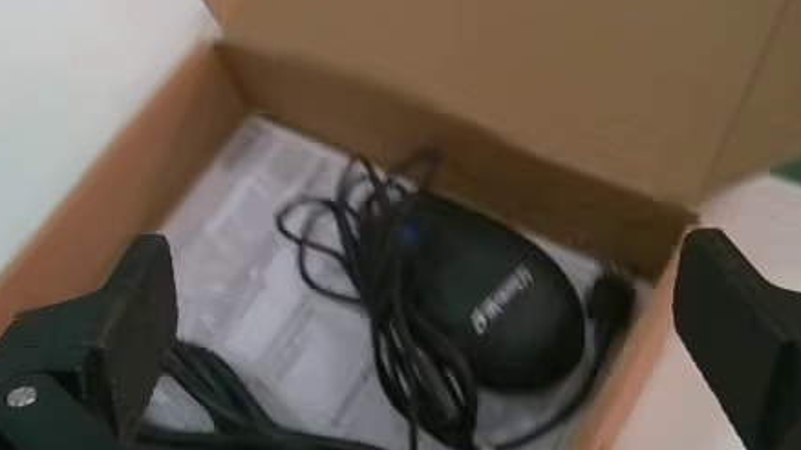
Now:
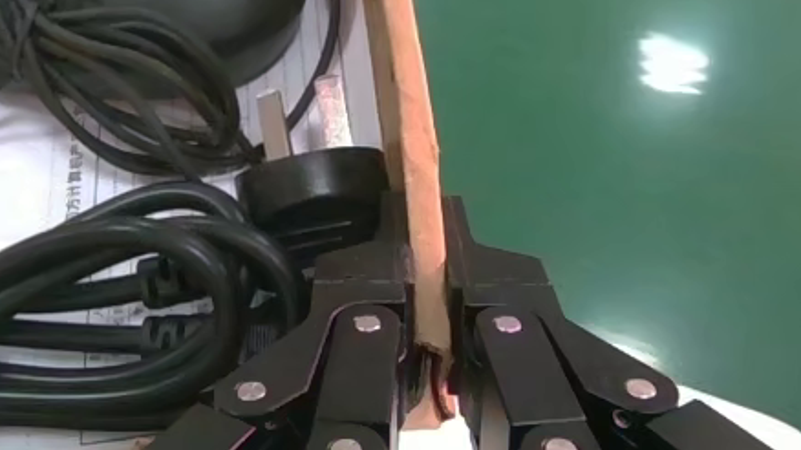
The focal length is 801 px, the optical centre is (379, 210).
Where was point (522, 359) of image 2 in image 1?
on the gripper
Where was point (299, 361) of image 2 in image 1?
on the gripper
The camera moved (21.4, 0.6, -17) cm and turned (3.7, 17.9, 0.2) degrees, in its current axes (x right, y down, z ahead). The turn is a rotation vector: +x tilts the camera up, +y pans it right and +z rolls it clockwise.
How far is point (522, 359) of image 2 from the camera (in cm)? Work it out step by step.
Same point in image 1: it moves with the camera, so can't triangulate
Estimated depth ≈ 10.6 cm
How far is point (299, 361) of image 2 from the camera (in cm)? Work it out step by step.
Same point in image 1: it moves with the camera, so can't triangulate
Estimated depth ≈ 10.8 cm
